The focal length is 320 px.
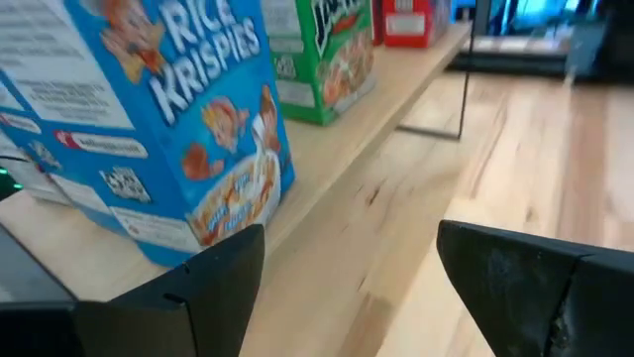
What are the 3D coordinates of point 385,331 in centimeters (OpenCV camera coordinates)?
(5.2, 12.0, 25.5)

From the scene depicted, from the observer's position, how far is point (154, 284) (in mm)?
66

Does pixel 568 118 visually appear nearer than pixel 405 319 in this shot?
No

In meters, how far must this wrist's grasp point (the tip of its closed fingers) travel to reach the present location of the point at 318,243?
0.23

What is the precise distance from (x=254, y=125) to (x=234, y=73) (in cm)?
2.3

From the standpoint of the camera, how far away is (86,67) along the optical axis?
8.2 cm

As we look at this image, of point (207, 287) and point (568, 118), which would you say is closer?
point (207, 287)

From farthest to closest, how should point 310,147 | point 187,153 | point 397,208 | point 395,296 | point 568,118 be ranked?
1. point 568,118
2. point 397,208
3. point 395,296
4. point 310,147
5. point 187,153

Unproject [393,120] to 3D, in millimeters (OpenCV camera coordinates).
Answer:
(51, -42, 221)

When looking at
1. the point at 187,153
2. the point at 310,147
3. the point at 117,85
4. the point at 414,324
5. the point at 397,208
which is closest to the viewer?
the point at 117,85

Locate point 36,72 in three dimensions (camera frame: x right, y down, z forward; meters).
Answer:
(-0.082, -0.032, 0.092)

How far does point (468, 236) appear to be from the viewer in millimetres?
86

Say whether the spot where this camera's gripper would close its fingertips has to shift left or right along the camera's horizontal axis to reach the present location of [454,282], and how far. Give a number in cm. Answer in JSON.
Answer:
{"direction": "right", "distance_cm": 3.0}

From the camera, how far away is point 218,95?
113 mm

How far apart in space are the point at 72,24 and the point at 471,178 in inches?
15.07

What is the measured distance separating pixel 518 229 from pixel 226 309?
316mm

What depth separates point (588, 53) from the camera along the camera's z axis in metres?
0.50

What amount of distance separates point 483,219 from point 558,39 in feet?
1.68

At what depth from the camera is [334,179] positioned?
0.18m

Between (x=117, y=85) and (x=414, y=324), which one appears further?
(x=414, y=324)

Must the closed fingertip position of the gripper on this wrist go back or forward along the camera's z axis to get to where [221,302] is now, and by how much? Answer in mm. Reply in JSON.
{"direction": "back", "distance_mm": 36}

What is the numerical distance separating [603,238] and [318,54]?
0.30 metres

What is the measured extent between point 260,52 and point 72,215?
152mm

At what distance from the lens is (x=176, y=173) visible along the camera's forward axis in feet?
0.34

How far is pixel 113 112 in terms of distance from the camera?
9.1 centimetres

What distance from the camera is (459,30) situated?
33.0 cm

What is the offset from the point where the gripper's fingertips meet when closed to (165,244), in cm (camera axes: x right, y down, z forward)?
(-7.4, 0.7, 2.2)
